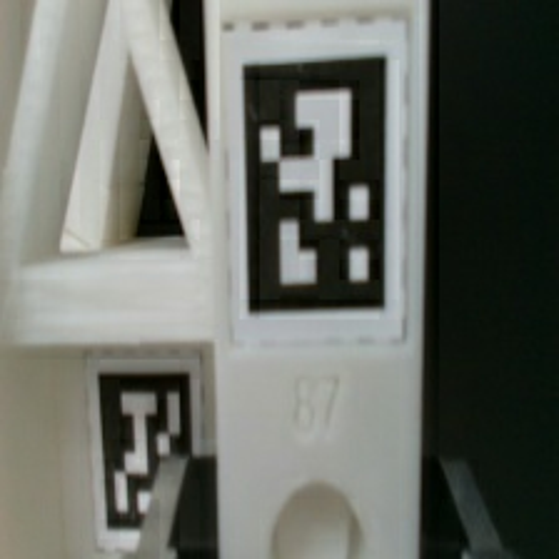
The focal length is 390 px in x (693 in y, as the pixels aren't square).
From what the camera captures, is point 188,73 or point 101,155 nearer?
point 101,155

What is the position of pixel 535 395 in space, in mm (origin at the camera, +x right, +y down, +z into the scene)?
(111, 30, 175)

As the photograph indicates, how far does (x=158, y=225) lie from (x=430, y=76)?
13.0 centimetres

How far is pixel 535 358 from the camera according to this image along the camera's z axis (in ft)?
0.569

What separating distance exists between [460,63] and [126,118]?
0.140 m

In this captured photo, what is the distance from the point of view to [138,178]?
18.3cm

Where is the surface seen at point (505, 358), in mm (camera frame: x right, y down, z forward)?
(98, 21, 175)

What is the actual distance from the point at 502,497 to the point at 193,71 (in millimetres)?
180

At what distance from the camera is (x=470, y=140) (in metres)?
0.169

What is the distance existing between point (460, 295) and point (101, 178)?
0.512ft

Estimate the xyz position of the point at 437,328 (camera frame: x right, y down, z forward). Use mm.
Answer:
(70, 13, 178)

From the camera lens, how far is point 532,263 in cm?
17.0

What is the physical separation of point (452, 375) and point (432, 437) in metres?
0.019

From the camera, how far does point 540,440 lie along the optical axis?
17.6 centimetres

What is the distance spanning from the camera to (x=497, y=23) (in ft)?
0.532

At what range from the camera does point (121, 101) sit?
0.518 ft

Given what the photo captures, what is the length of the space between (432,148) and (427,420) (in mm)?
70

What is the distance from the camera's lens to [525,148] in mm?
166

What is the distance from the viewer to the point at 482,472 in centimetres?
18.1
